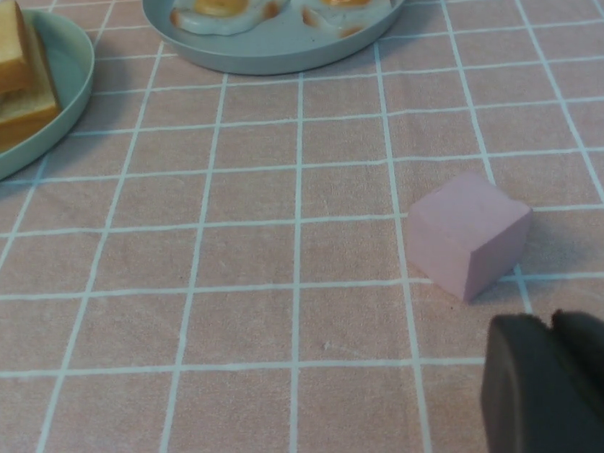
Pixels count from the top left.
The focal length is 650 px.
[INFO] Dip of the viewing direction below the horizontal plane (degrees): 47
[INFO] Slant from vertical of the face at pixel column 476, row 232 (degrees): 86
